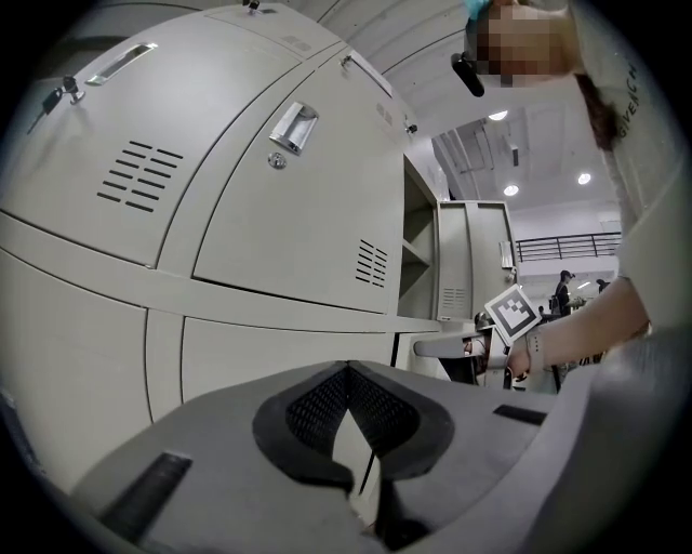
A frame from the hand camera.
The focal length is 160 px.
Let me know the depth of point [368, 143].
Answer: 26.7 cm
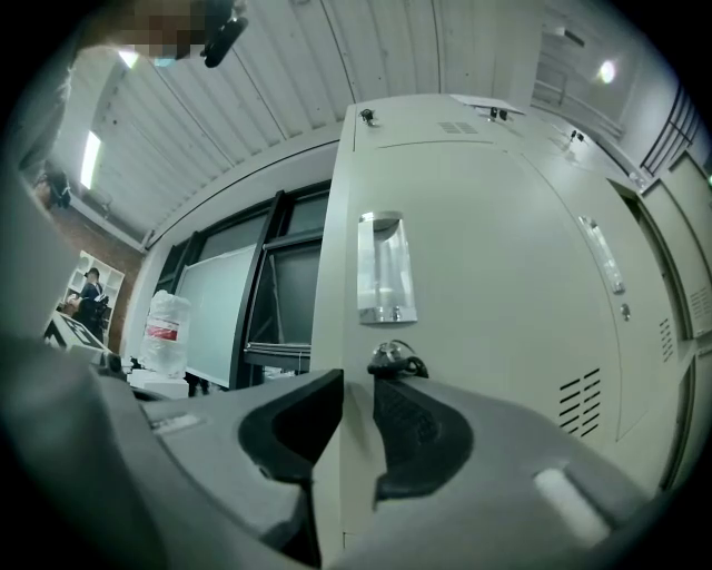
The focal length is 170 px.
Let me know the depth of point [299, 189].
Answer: 155.3 cm
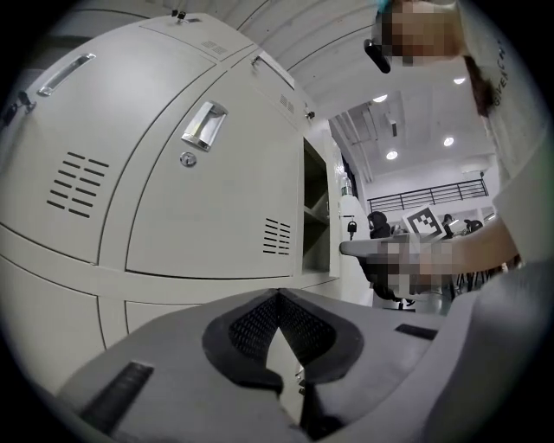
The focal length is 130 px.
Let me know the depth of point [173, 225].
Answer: 12.3 cm
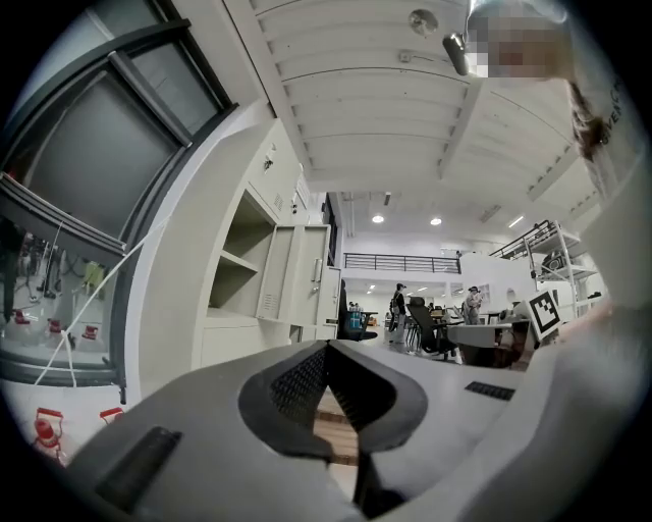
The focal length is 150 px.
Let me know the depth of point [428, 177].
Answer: 177.1 cm
